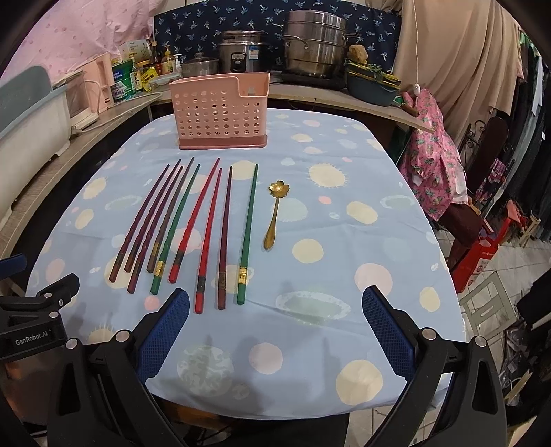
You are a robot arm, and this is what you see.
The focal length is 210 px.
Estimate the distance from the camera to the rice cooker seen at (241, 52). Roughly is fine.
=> It's roughly 687mm from the lens.
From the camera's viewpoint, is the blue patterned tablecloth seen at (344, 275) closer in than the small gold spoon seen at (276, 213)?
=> Yes.
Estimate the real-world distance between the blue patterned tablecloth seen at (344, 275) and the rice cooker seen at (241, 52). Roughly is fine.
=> Roughly 989mm.
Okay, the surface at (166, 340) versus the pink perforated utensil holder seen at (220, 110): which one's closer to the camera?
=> I'd say the surface at (166, 340).
